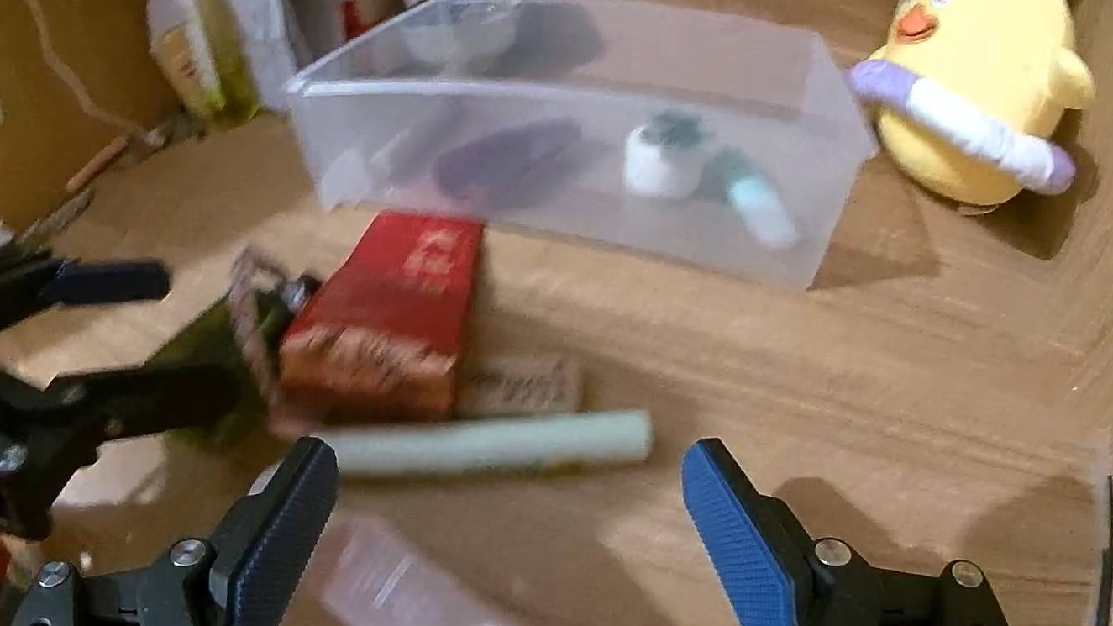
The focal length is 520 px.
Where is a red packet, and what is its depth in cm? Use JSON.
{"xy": [373, 348], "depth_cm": 15.3}
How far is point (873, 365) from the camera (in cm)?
16.7
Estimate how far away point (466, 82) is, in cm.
19.2
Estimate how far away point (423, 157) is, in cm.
22.8
